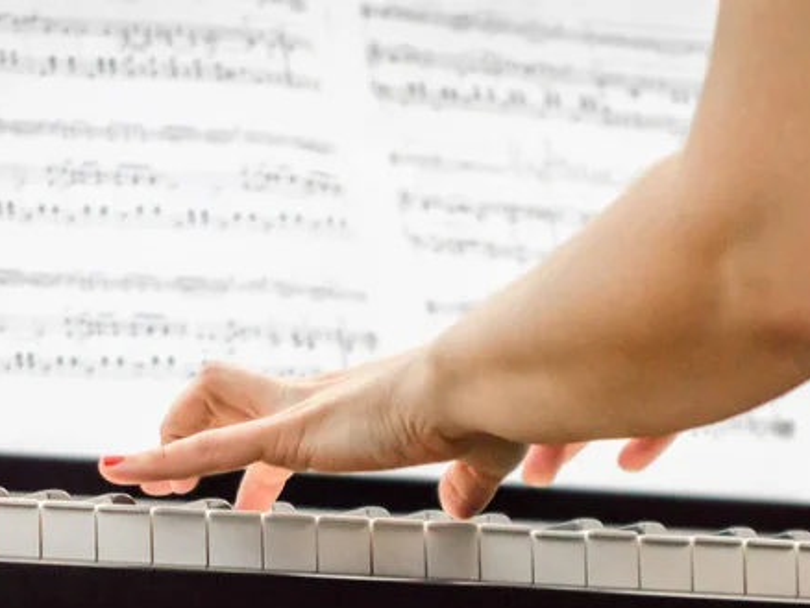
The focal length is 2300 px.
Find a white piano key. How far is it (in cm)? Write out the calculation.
Pixel: (180, 535)
Edge pixels: (176, 505), (184, 566)
Size in pixels = √((184 − 176)² + (566 − 505)²) = 62 px
Real size ≈ 2.3 cm
Depth = focal length × real size / size in pixels = 2300 × 2.3 / 62 = 85.3 cm
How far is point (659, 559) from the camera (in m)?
0.887
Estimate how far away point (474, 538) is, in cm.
87.6
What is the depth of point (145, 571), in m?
0.859
